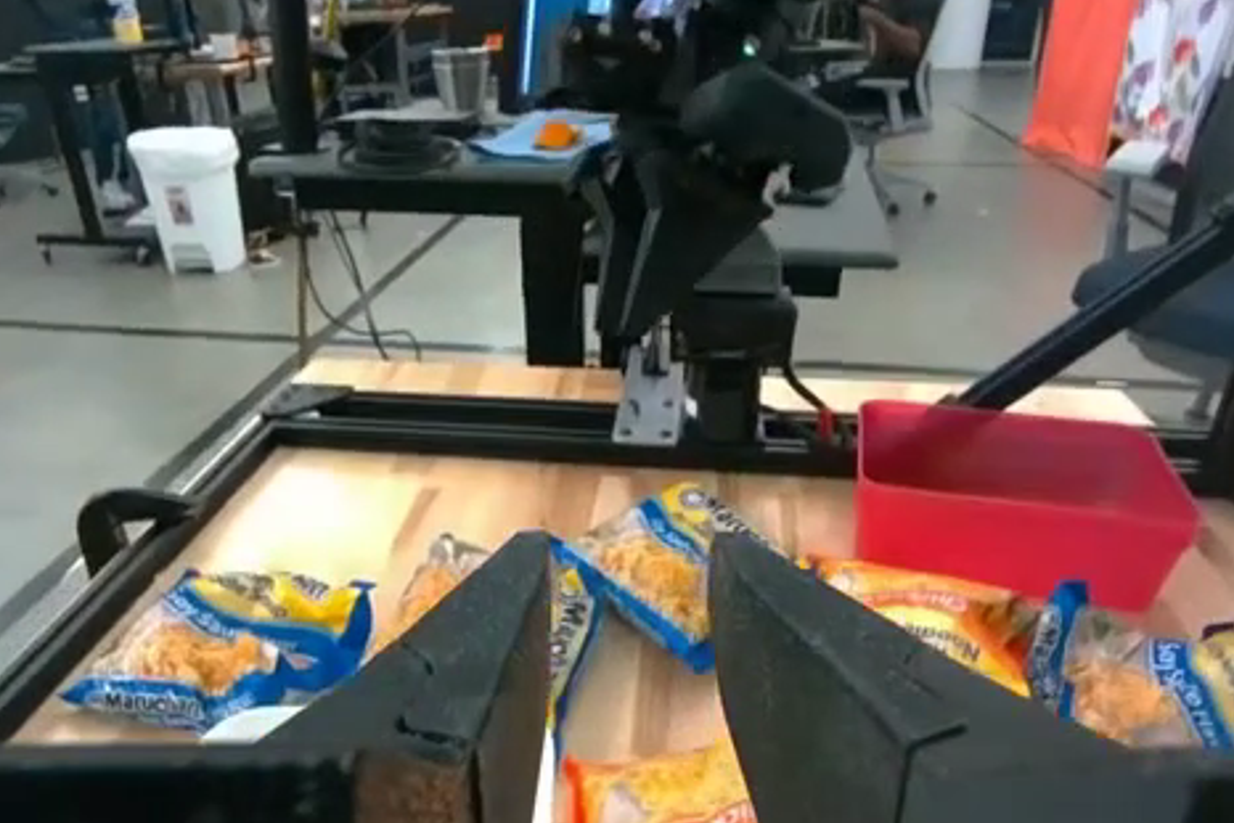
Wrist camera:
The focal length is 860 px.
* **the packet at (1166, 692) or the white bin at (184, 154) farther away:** The white bin
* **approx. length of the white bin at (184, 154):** 63.0 centimetres
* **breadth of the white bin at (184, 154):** 40.6 centimetres
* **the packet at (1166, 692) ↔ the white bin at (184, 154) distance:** 409.9 centimetres
